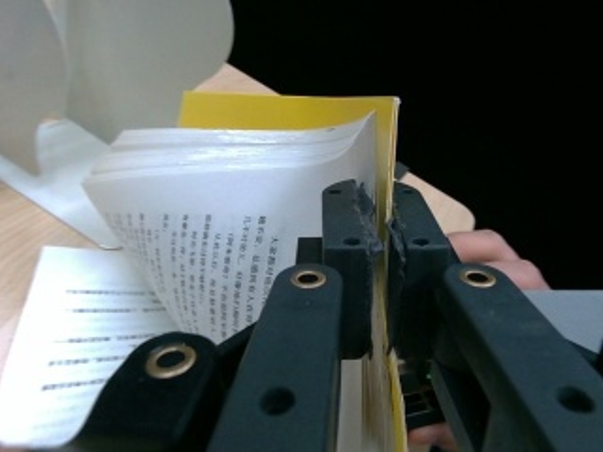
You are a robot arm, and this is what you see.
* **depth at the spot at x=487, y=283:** 0.073 m
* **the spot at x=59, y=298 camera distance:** 0.250 m
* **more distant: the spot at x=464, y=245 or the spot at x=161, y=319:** The spot at x=161, y=319
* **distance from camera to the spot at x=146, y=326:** 0.253 m
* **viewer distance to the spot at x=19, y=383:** 0.212 m
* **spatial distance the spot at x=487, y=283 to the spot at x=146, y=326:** 0.226 m
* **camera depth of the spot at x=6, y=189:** 0.294 m
